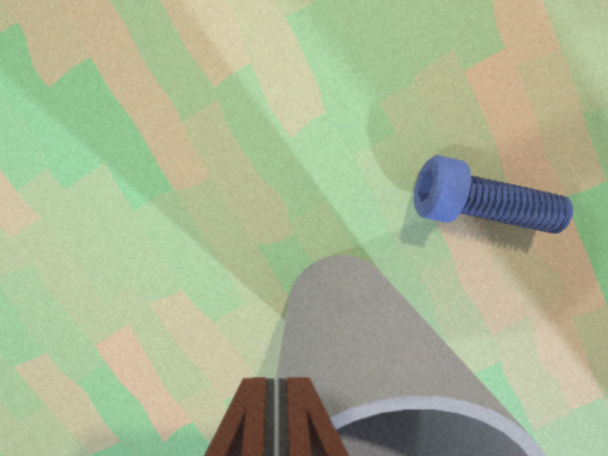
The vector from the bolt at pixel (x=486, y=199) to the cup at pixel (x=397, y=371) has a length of 9 centimetres.
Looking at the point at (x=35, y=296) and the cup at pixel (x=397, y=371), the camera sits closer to the cup at pixel (x=397, y=371).
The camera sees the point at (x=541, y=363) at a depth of 21 centimetres.
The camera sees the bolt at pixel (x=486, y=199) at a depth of 16 centimetres.
